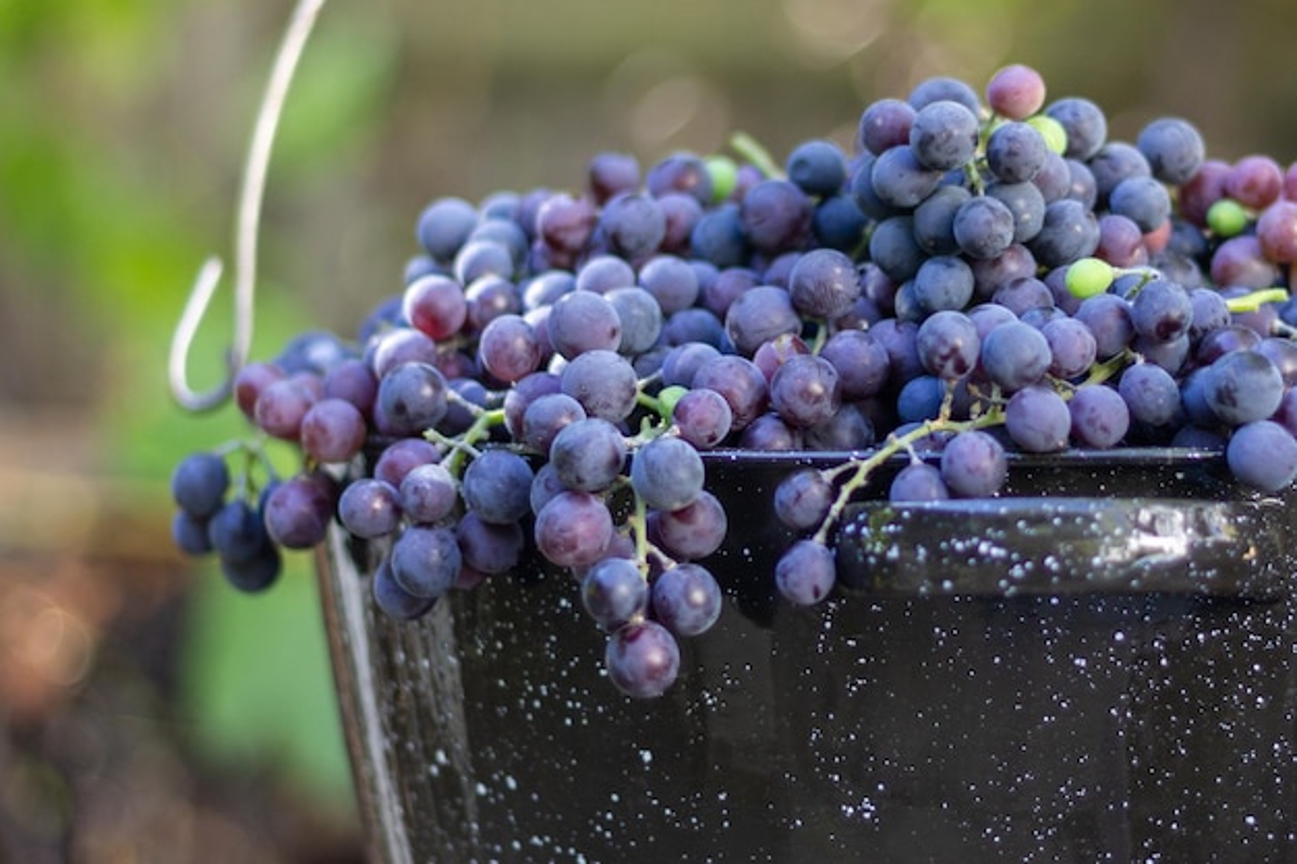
### ok so the surface at [1016, 81] and the surface at [1235, 467], which one is further away from the camera in this shot
The surface at [1016, 81].

### How far back from the lens is the grape at pixel [601, 384], in m?
0.419 m.

### Could you tell me how far apart the dark purple grape at pixel [498, 485] and the grape at pixel [601, 384] really are, in m?
0.030 m.

### What's the depth to the dark purple grape at pixel [498, 485], in m?
0.422 m.

### How much distance separates the camera from the surface at [933, 678], in m?
0.418 m.

### Range to the surface at [1192, 645], in m?
0.418 m.

